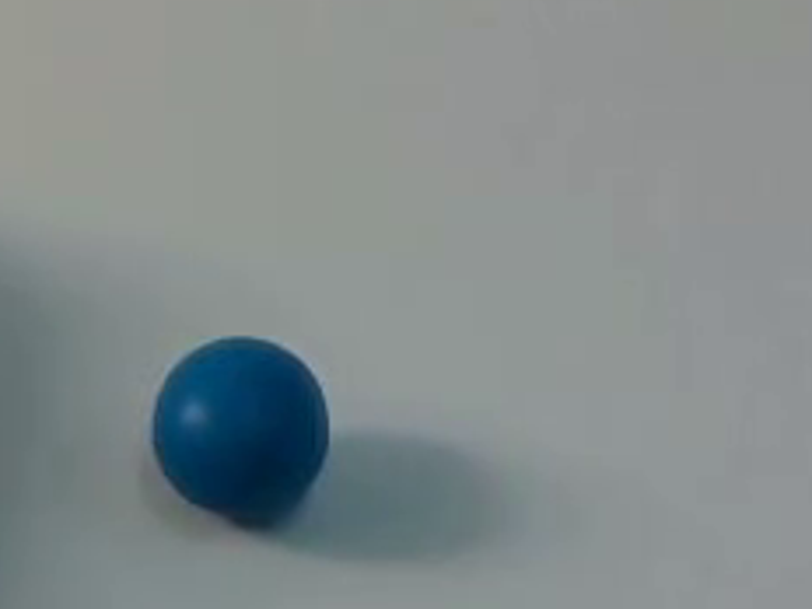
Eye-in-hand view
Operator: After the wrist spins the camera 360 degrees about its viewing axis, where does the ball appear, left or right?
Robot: Left.
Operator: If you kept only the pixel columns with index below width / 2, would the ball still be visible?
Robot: Yes.
